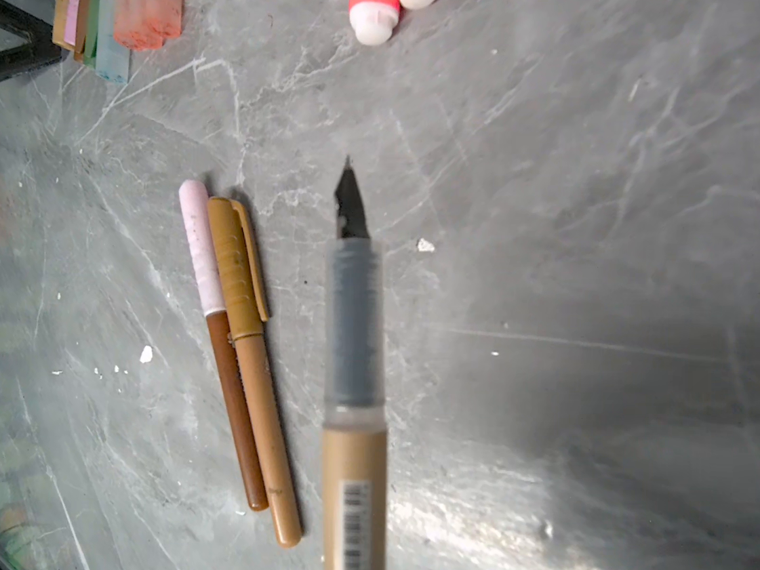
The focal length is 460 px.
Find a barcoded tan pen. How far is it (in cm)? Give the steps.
Pixel: (354, 533)
Edges: (322, 467), (386, 467)
Size in the image = 386 - 322 = 64 px
Actual size ≈ 1.0 cm
Distance = focal length · actual size / size in the image = 460 · 1.0 / 64 = 7.2 cm
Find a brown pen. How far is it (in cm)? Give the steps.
Pixel: (192, 191)
Edges: (190, 180), (255, 510)
Size in the image = √((255 - 190)² + (510 - 180)²) = 336 px
Actual size ≈ 13.8 cm
Distance = focal length · actual size / size in the image = 460 · 13.8 / 336 = 18.9 cm
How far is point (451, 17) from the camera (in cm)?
13.6
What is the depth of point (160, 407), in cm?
24.6
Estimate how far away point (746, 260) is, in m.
0.099
